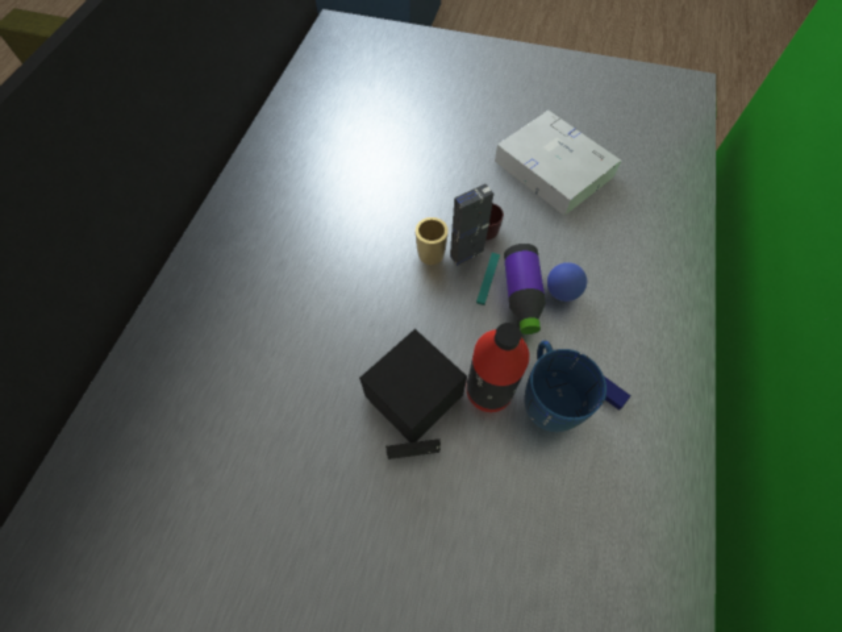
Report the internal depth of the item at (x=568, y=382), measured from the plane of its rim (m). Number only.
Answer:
0.084
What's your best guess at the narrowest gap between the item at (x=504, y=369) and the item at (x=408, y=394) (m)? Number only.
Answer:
0.005
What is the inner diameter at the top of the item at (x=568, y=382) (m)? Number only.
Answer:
0.093
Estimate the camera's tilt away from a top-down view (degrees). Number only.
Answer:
28
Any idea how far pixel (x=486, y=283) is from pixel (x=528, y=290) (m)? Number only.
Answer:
0.084
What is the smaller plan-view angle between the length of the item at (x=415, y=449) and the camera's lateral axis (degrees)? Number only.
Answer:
8
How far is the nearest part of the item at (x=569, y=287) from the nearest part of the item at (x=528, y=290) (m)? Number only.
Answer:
0.008
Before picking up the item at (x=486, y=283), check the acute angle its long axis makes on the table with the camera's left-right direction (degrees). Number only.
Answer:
72
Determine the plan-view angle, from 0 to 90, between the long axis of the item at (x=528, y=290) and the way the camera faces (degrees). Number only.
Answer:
0
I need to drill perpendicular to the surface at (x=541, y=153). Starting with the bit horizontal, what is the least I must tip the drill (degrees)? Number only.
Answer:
90
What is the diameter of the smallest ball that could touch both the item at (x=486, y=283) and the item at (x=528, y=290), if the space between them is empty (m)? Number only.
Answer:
0.012
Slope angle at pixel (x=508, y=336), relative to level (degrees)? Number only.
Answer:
0
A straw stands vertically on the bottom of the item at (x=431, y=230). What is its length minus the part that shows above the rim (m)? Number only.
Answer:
0.059
